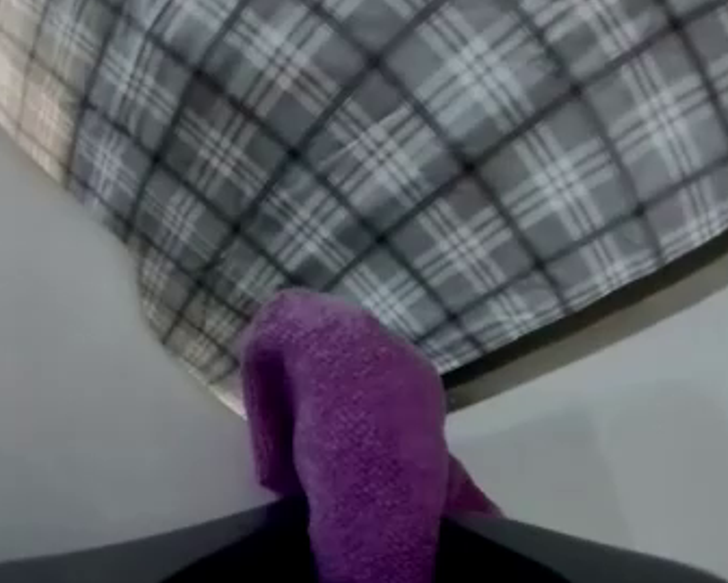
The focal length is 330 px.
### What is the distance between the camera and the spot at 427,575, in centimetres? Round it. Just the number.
6

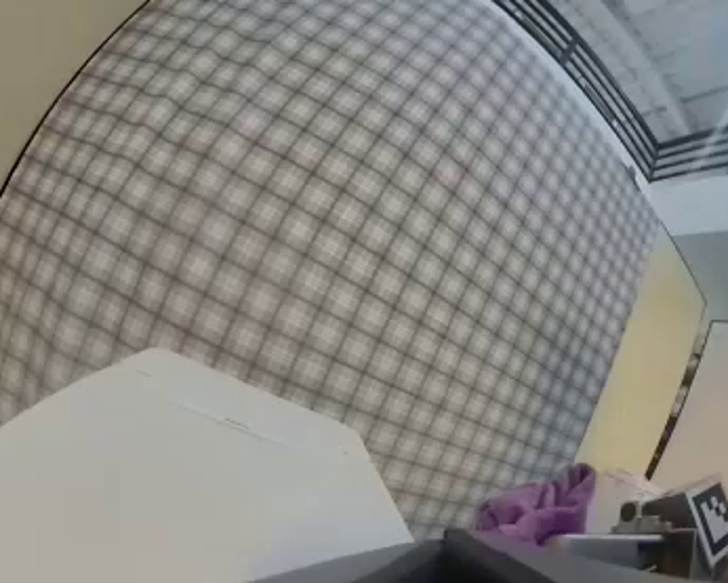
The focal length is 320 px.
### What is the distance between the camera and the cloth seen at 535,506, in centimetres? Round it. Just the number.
17

